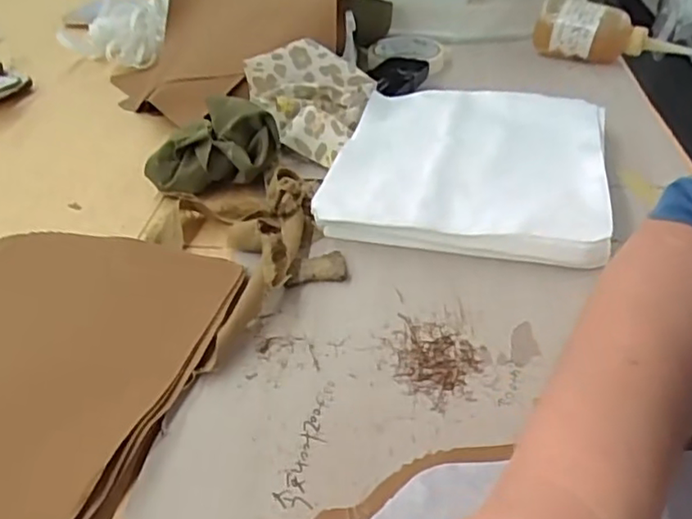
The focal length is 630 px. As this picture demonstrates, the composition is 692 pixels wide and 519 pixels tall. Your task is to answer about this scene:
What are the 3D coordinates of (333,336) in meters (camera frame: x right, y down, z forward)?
(-0.008, 0.050, 0.402)

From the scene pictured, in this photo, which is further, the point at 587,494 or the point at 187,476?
the point at 187,476

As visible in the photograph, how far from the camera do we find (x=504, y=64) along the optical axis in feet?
2.61

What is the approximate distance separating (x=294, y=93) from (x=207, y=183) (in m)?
0.14

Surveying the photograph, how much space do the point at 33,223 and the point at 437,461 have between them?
382mm

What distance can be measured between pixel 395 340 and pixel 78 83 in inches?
21.93

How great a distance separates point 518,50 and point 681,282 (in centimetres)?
59.4

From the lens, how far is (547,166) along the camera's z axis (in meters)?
0.51

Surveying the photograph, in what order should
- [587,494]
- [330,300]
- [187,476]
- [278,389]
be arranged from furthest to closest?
[330,300]
[278,389]
[187,476]
[587,494]

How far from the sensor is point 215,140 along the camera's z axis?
53.7cm

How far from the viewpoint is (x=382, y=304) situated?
423 mm

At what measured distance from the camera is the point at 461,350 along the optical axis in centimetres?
39.0

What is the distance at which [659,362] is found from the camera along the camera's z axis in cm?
24.0

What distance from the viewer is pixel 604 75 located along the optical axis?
0.75m

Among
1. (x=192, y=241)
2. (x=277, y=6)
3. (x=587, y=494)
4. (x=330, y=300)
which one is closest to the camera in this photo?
(x=587, y=494)

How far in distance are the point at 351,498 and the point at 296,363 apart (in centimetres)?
9.8

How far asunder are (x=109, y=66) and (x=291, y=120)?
0.30m

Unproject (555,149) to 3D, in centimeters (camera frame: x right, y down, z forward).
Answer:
(17.7, -9.3, 53.0)

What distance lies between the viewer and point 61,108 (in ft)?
2.28

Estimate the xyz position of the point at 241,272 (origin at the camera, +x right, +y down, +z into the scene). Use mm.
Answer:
(-74, 9, 446)

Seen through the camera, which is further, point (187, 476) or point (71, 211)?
point (71, 211)

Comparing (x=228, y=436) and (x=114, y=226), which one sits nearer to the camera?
(x=228, y=436)

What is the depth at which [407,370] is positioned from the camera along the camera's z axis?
380mm
